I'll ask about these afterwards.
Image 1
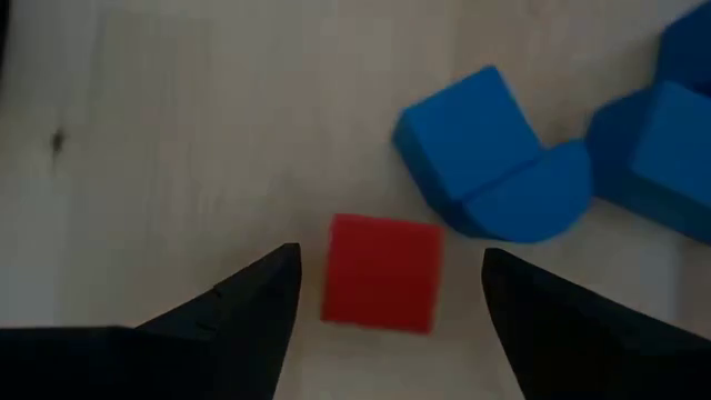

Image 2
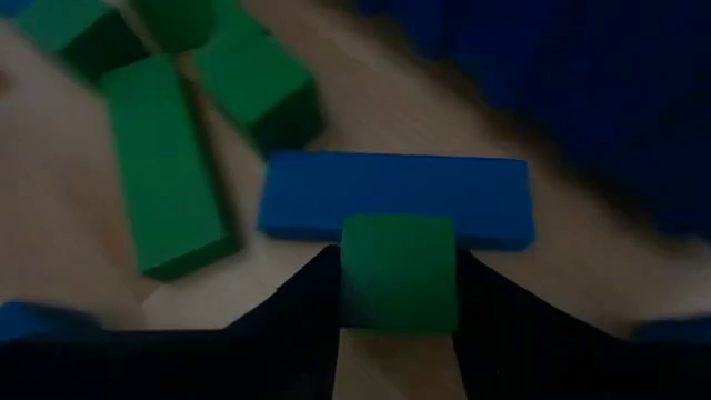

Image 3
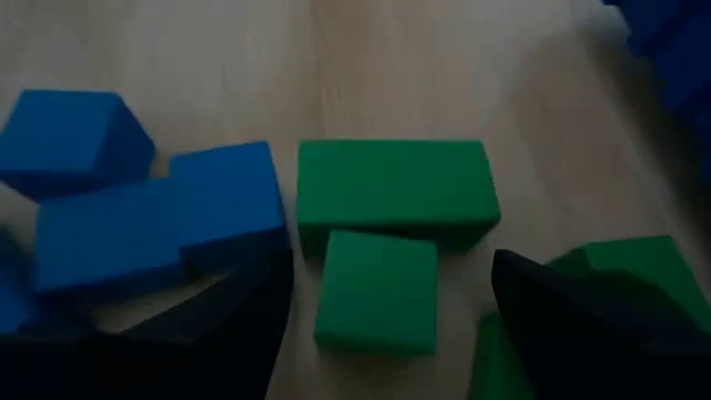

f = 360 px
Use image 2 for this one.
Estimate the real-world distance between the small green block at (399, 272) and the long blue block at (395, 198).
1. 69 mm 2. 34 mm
2
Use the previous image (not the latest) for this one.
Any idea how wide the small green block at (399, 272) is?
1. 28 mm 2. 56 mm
1
